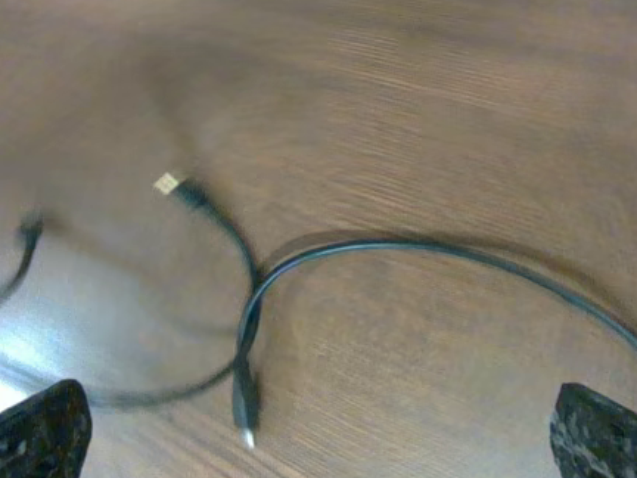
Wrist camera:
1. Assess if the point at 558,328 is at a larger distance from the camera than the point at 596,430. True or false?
True
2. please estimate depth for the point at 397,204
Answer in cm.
29.9
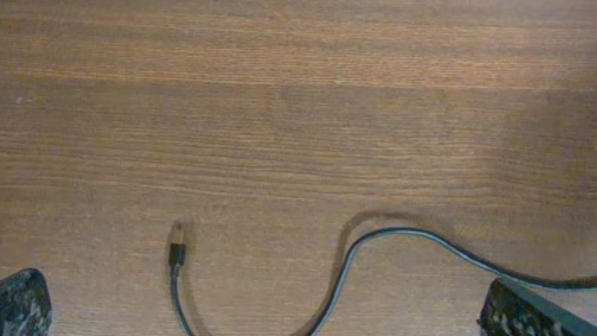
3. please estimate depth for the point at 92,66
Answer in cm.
41.9
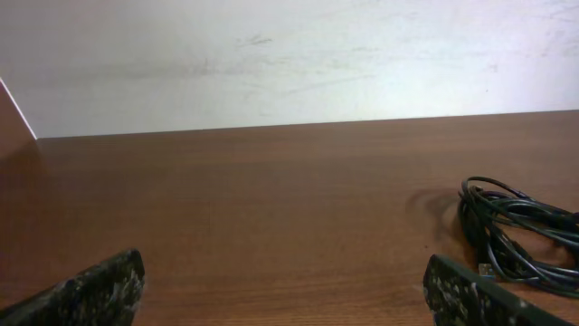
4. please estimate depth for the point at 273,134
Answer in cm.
58.9
